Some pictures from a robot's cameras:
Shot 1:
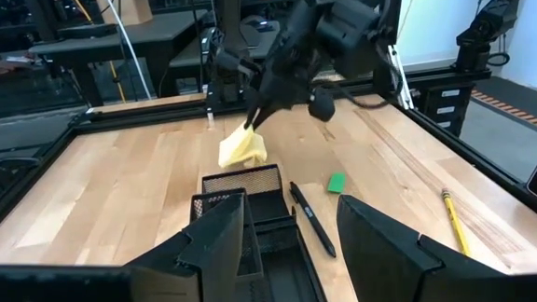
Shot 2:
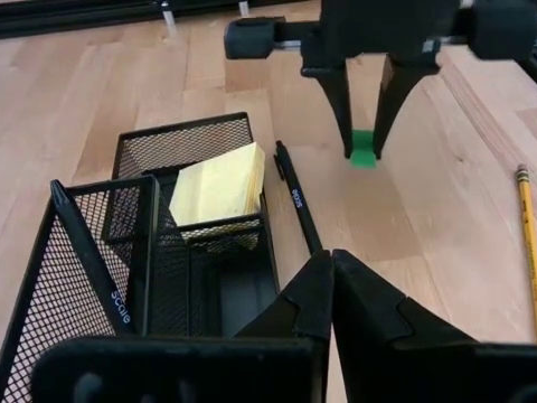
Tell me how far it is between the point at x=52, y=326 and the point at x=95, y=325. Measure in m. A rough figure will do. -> 0.03
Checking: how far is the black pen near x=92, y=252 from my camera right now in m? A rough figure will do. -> 0.19
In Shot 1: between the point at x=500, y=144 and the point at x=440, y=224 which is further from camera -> point at x=500, y=144
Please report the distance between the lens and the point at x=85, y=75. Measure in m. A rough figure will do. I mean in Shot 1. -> 2.17
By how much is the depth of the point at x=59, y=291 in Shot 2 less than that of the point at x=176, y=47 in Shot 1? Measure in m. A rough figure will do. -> 0.81
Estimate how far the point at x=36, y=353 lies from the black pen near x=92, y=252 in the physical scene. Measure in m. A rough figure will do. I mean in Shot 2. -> 0.05
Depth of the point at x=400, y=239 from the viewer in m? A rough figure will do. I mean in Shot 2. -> 0.26
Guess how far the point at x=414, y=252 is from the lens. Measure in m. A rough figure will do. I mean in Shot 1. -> 0.06
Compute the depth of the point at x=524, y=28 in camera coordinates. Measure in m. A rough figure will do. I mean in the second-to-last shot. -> 2.68
